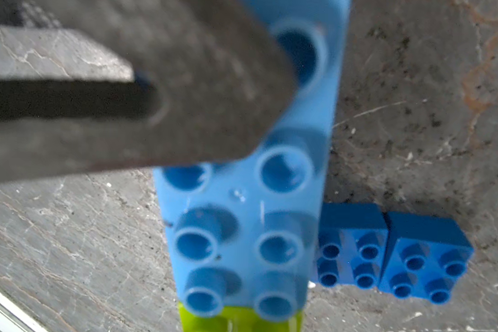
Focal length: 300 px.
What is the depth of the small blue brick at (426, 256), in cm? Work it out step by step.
Physical size ~ 3.6 cm
Endpoints: (421, 297), (431, 217)
Apparent size = sqrt((431 - 421)**2 + (297 - 217)**2) = 81 px
Distance from the camera = focal length * physical size / apparent size = 300 * 3.6 / 81 = 13.3 cm
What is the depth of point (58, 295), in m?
0.211
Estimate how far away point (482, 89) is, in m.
0.116
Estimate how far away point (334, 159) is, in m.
0.138
